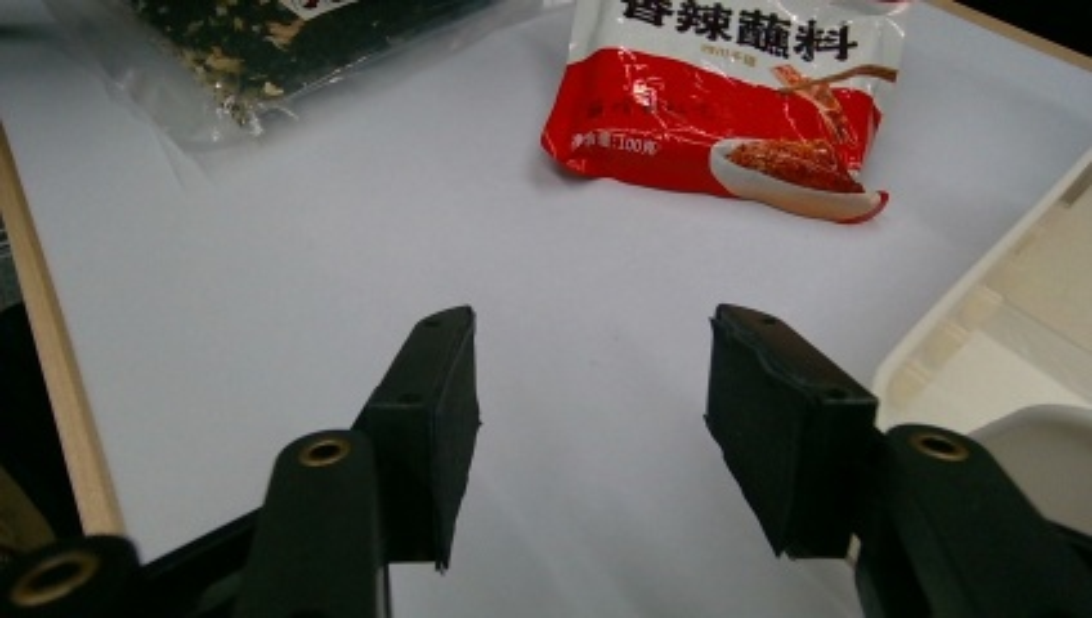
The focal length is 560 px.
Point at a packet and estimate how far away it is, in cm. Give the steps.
Pixel: (722, 96)
Opposite edges: (564, 75), (881, 113)
Size in the image = √((881 − 564)² + (113 − 75)²) = 319 px
Actual size ≈ 14.6 cm
Depth = focal length × actual size / size in the image = 560 × 14.6 / 319 = 25.6 cm
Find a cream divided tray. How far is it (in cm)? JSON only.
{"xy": [985, 374], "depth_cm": 19.2}
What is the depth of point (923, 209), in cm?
24.7
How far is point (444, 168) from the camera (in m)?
0.250
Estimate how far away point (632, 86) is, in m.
0.253
